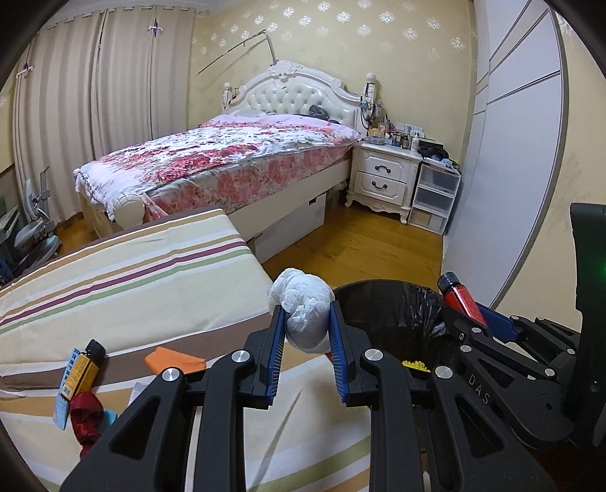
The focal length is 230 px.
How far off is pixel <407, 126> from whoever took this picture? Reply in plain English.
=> In camera coordinates, pixel <407, 126> has a depth of 168.8 centimeters.
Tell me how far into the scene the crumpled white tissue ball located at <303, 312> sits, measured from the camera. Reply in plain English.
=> In camera coordinates, the crumpled white tissue ball located at <303, 312> has a depth of 10.9 centimeters.
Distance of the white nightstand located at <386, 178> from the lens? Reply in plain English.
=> The white nightstand located at <386, 178> sits 163.1 centimeters from the camera.
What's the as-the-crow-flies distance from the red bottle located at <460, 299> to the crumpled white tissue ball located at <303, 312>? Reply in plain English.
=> The segment joining the red bottle located at <460, 299> and the crumpled white tissue ball located at <303, 312> has a length of 13.1 centimeters.
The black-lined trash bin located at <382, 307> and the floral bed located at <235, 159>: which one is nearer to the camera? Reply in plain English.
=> In the depth comparison of the black-lined trash bin located at <382, 307> and the floral bed located at <235, 159>, the closer one is the black-lined trash bin.
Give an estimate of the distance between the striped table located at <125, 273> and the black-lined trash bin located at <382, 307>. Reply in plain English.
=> The straight-line distance between the striped table located at <125, 273> and the black-lined trash bin located at <382, 307> is 38.1 centimeters.
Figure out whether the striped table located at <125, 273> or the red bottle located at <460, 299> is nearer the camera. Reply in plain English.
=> Weighing the red bottle located at <460, 299> against the striped table located at <125, 273> for camera distance, the nearer is the red bottle.
